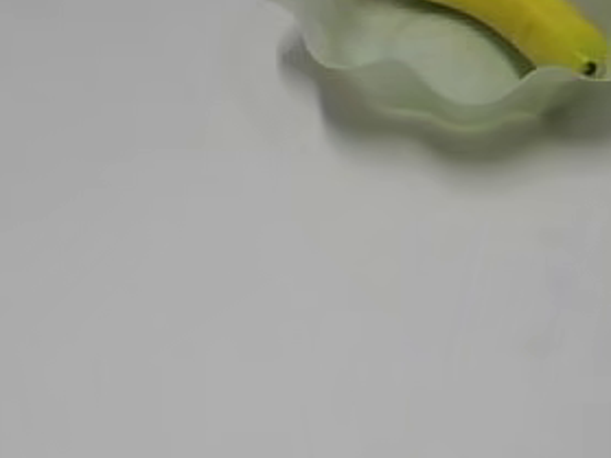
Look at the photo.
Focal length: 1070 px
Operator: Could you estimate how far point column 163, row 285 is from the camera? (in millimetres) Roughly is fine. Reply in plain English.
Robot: From the viewpoint of this photo, point column 163, row 285 is 492 millimetres away.
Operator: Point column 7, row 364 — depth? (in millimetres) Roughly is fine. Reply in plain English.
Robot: Point column 7, row 364 sits 466 millimetres from the camera.
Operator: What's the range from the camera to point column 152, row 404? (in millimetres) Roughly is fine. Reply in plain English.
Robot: From the viewpoint of this photo, point column 152, row 404 is 444 millimetres away.
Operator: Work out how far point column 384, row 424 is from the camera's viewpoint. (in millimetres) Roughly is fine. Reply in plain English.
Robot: The camera is separated from point column 384, row 424 by 427 millimetres.
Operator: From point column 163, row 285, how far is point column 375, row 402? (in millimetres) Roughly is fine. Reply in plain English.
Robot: distance from point column 163, row 285 to point column 375, row 402 is roughly 116 millimetres
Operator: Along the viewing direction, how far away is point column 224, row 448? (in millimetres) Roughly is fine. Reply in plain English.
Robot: Point column 224, row 448 appears at a camera distance of 426 millimetres.
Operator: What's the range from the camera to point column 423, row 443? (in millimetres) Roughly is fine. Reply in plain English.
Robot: Relative to the camera, point column 423, row 443 sits at a depth of 418 millimetres.
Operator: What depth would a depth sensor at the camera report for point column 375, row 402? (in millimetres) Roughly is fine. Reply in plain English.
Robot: From the lens, point column 375, row 402 is about 435 millimetres away.
